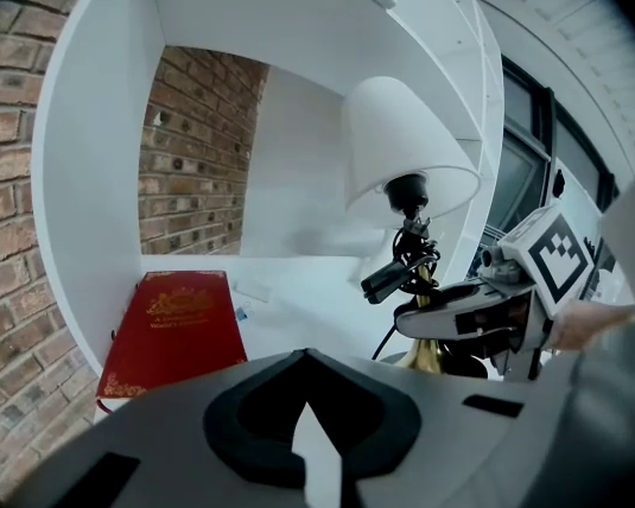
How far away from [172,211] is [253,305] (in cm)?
38.4

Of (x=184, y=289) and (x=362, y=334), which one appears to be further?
(x=362, y=334)

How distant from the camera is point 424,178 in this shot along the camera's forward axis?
0.174 metres

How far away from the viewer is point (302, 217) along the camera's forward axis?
858 mm

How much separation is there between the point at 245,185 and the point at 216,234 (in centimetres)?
29.7

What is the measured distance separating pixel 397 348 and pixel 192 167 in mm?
732

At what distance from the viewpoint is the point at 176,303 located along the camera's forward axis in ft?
0.749

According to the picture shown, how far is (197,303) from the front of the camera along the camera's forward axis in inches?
9.60

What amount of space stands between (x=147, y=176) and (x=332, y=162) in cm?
70.1

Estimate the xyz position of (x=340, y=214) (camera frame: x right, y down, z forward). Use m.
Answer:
(0.107, -0.187, 0.831)

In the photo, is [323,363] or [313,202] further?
[313,202]

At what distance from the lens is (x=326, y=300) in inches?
17.11

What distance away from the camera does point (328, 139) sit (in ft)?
2.416

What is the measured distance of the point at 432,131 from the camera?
0.118 metres

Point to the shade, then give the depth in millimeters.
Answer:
(405, 147), 127 millimeters

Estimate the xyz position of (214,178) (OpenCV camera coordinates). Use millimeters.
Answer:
(-379, -285, 575)

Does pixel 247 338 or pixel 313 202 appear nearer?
pixel 247 338

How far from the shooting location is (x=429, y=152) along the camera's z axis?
0.118 m
